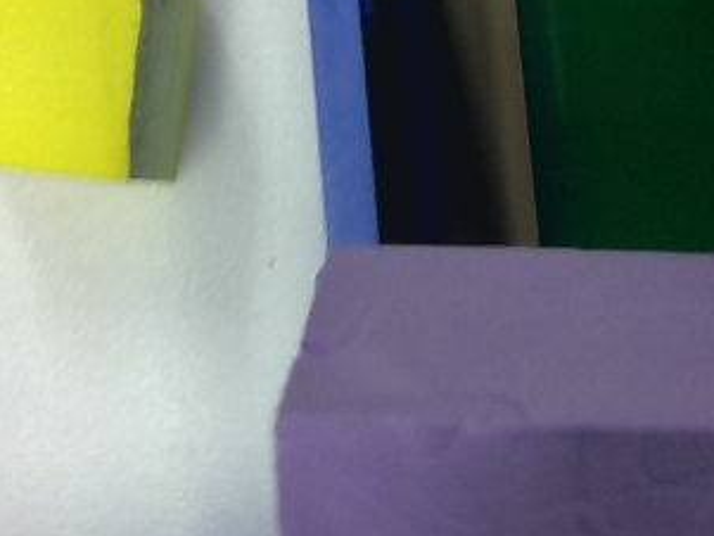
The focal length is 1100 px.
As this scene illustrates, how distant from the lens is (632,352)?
0.114m

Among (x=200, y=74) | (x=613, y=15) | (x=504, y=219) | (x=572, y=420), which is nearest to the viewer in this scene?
(x=572, y=420)

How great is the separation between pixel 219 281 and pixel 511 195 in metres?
0.104

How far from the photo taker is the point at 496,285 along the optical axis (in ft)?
0.430

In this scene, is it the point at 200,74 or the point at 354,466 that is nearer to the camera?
the point at 354,466

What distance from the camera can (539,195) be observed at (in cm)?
32.2

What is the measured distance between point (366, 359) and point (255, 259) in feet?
0.812

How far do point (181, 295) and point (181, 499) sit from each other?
64 mm

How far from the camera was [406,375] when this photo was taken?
0.110m

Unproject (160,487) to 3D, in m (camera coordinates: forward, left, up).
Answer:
(0.364, 0.062, -0.069)

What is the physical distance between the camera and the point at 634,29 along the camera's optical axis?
1.008 feet

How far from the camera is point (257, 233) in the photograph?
0.358m

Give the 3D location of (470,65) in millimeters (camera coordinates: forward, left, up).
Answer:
(379, -40, 71)

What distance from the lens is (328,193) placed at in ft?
0.832

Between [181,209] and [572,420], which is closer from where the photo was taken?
[572,420]

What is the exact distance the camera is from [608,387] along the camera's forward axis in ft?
0.350

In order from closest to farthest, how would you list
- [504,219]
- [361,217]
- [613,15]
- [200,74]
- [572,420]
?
1. [572,420]
2. [361,217]
3. [613,15]
4. [200,74]
5. [504,219]

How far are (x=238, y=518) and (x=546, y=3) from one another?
18.8 cm

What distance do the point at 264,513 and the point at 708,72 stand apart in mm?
195

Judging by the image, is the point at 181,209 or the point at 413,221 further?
the point at 413,221

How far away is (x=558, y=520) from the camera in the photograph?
4.04 inches

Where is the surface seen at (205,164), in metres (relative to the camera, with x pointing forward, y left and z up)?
(0.359, 0.049, 0.034)

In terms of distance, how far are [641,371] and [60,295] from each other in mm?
282
